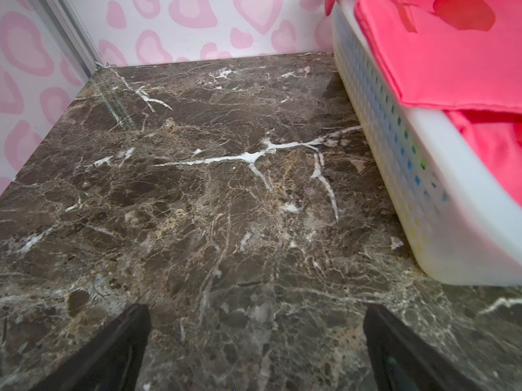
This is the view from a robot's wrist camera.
Q1. I need to line up with the white basket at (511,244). How far sideways? Use inches. A rough figure will do.
A1. 3 in right.

Q2. Camera-to-white basket range? Use inches. A rough figure will do.
A2. Around 3 in.

